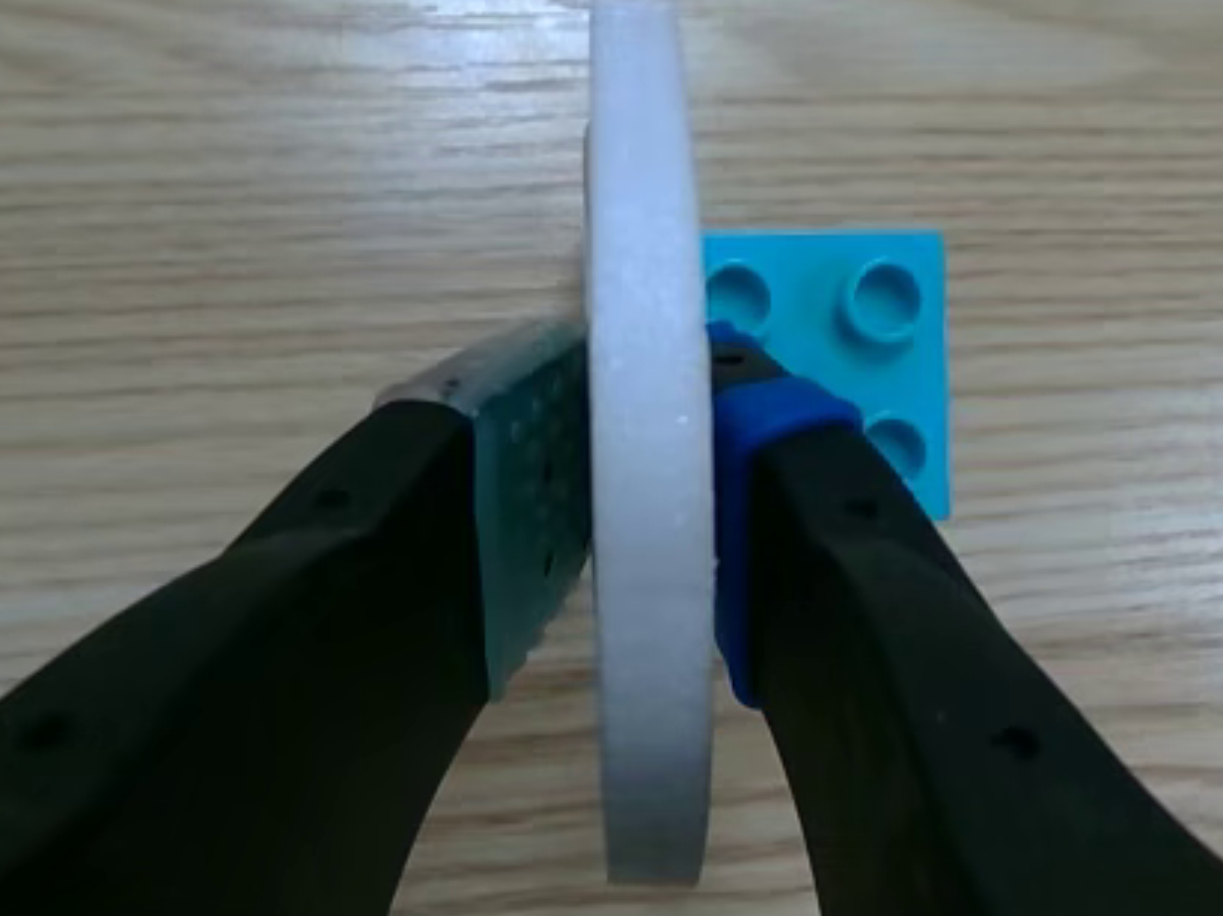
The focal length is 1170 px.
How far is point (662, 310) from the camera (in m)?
0.081
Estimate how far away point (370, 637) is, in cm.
8.4
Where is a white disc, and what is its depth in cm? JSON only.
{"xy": [653, 527], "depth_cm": 7.8}
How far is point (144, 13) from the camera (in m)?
0.151
